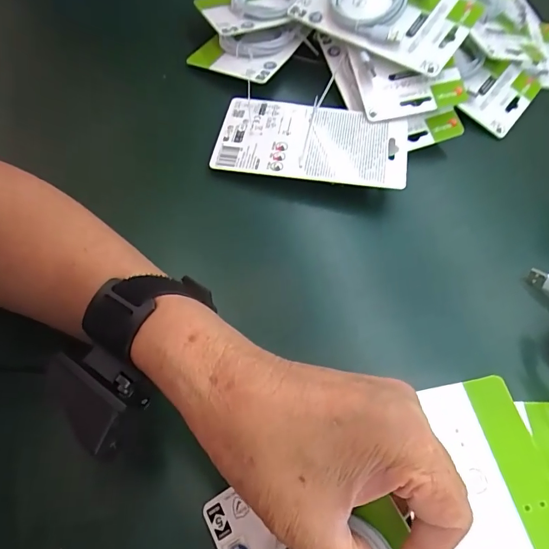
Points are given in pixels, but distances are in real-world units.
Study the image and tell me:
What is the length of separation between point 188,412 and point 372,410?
8.4 centimetres

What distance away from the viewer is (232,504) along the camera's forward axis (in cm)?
24.6

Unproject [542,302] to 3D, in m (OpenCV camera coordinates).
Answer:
(0.225, 0.023, 0.356)

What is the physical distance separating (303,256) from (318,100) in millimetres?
159

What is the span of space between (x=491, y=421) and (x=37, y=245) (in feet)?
1.044

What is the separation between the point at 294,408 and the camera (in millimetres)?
184

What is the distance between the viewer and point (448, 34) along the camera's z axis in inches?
15.36

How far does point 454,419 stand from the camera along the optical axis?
294 mm

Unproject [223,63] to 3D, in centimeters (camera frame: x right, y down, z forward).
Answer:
(-5.5, -22.5, 46.0)

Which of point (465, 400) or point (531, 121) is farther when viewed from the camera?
point (531, 121)

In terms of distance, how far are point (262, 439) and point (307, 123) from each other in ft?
1.051

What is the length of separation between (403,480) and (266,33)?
43.9cm

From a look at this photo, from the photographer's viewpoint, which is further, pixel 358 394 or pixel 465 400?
pixel 465 400

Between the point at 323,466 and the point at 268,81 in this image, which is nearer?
the point at 323,466

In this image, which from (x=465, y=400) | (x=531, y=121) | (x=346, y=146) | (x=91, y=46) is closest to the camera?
(x=465, y=400)

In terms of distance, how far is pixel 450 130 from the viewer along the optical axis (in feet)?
1.350

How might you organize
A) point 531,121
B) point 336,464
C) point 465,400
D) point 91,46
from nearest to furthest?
1. point 336,464
2. point 465,400
3. point 531,121
4. point 91,46

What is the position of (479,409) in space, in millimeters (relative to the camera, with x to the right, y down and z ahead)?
(145, 96, 301)

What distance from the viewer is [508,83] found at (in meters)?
0.439

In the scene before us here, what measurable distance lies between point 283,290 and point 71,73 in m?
0.694

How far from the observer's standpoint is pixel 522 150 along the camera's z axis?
43.2 centimetres

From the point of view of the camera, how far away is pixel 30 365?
0.900 ft

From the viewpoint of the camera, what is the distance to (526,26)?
0.458 metres
